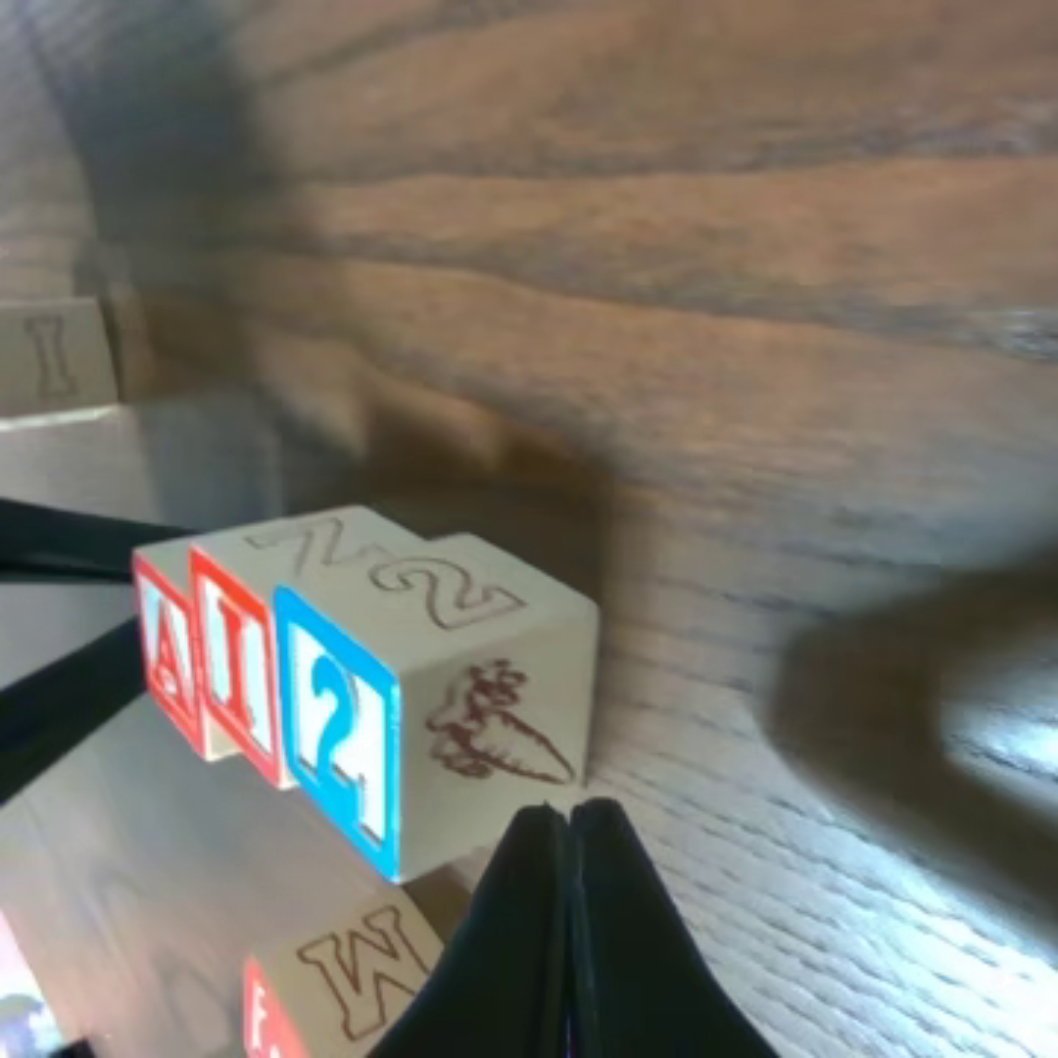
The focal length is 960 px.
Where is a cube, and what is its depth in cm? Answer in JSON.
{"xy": [39, 357], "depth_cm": 24.5}
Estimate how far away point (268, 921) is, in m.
0.25
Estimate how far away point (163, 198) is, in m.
0.21
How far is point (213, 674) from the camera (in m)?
0.14
